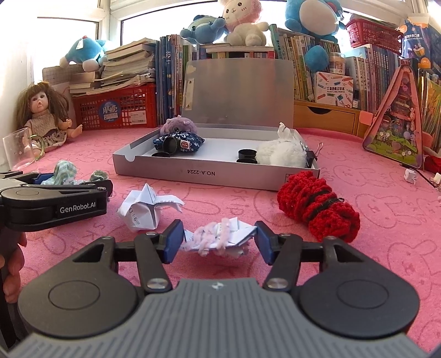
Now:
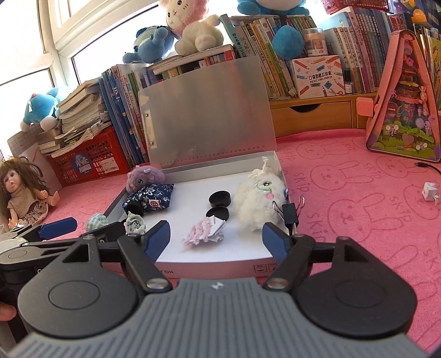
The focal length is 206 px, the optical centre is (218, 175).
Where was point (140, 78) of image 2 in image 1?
[192, 52]
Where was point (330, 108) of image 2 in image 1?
[338, 115]
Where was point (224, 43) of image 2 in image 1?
[267, 45]
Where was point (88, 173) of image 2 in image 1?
[112, 122]
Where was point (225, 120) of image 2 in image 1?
[256, 102]
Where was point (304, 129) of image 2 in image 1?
[314, 126]
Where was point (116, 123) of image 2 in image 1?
[158, 82]
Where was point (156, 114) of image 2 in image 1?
[198, 84]
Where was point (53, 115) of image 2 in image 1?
[97, 60]
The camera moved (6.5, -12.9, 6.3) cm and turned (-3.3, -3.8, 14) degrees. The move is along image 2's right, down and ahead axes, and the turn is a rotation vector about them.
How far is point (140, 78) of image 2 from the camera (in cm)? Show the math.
Same point in image 1: (192, 52)
Lens distortion: too large to triangulate
Estimated depth ≈ 46.3 cm
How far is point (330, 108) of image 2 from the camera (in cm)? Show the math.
Same point in image 1: (338, 115)
Lens distortion: too large to triangulate
Estimated depth ≈ 40.4 cm
